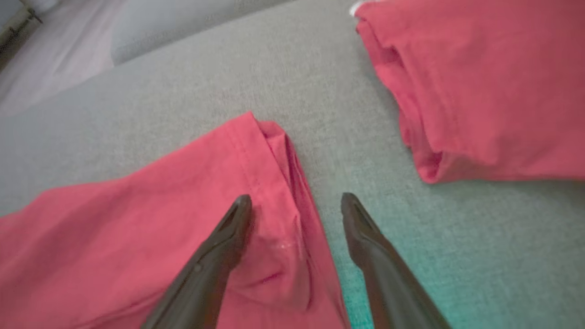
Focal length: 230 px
Distance of the point at 262,269 from the lens?
=> 9.8 centimetres
Find the depth of the point at 500,55.
=> 10.4 centimetres
distance camera the point at 419,271
=> 9.9 centimetres
Find the depth of the point at 480,21.
=> 11.0 centimetres
Depth estimate for the point at 461,121, please.
=> 10.2 centimetres
I'd like to know the distance between the point at 400,168 and the point at 524,126.
=> 5.5 centimetres
